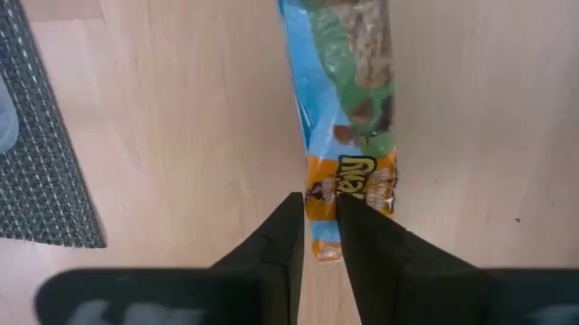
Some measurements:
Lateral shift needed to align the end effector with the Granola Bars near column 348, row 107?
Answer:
Right 0.8 centimetres
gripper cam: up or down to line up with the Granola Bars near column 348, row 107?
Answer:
Up
